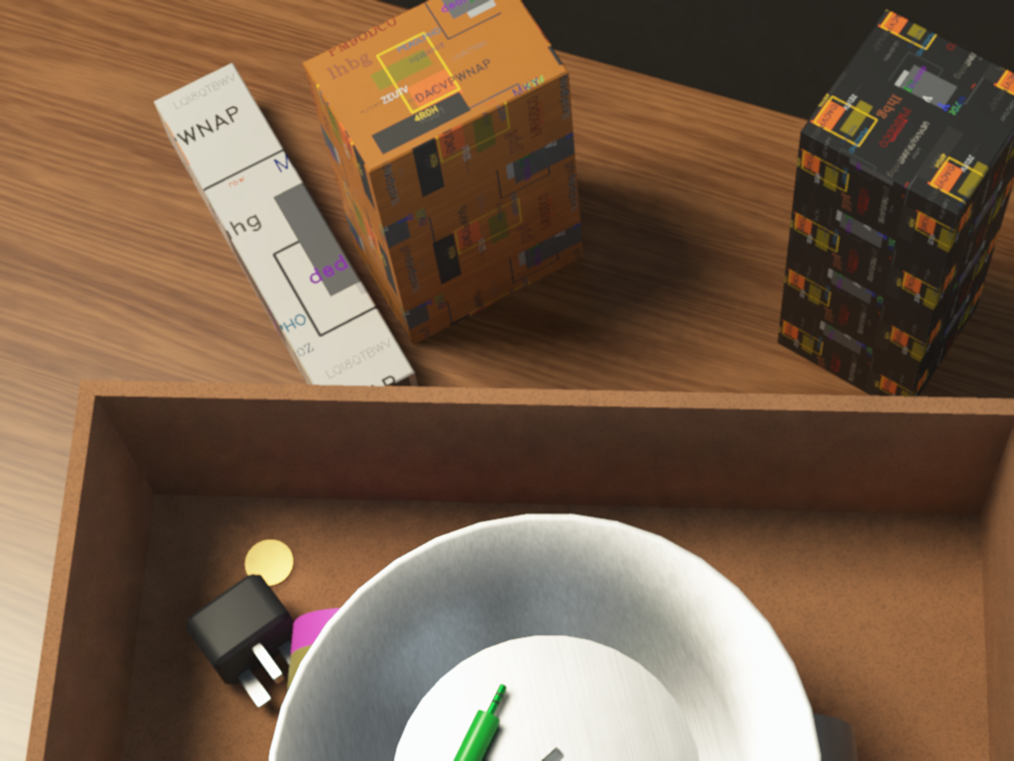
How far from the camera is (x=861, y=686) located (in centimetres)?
95.8

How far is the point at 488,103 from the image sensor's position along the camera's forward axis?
89.9 cm

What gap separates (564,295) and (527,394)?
0.16 m

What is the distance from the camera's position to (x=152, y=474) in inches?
39.14

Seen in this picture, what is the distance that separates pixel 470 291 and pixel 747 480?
0.543ft

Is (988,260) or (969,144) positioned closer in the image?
(969,144)

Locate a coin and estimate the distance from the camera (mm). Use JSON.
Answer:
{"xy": [270, 561], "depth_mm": 999}

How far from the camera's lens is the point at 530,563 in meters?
0.90

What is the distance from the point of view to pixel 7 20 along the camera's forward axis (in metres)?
1.14

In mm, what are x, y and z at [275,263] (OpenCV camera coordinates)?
(-111, -56, 1027)

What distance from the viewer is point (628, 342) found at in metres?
1.04

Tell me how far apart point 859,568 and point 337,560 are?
0.789ft

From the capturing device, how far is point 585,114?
3.580ft

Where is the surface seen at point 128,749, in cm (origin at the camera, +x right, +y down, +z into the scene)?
(-17.1, 16.6, 96.9)

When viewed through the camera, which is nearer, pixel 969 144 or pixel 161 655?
pixel 969 144

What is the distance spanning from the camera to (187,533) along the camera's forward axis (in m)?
1.01

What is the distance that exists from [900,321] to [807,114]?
0.52m

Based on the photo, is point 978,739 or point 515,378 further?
point 515,378

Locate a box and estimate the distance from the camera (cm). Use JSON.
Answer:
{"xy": [452, 156], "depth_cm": 91.3}
